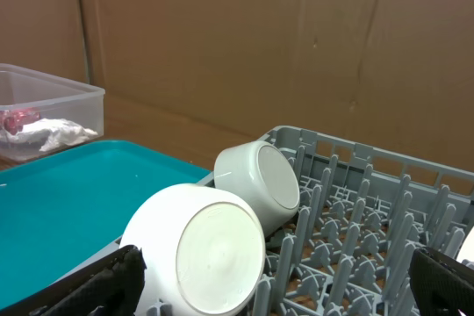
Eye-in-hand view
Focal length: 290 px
For the next grasp on the small white cup at <254, 174>, shift left or shift right?
Answer:
left
Please estimate how far the small white cup at <254, 174> lies ahead of the gripper tips along its pointing axis. Give it in m. Digits only.
Answer:
0.191
